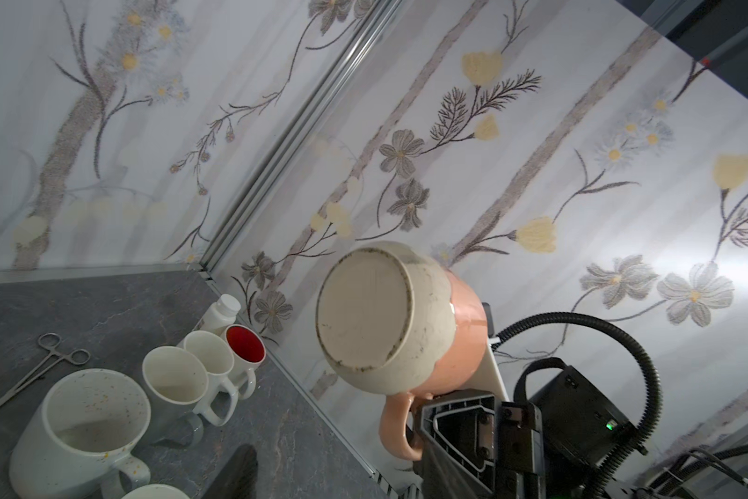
Q: So in this shot, is the handle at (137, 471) right or left of the pink mug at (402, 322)?
A) right B) left
A: B)
Q: Would the gripper's fingertips be short of the pink mug after a 10 cm push forward?
A) Yes B) No
A: B)
Q: Judging by depth from the camera, is the pink mug closer or farther than the handle?
A) closer B) farther
A: A)
Q: If the robot picked up the handle, which way would it have to carry it in the image to reach the pink mug, down or up?
A) down B) up
A: B)
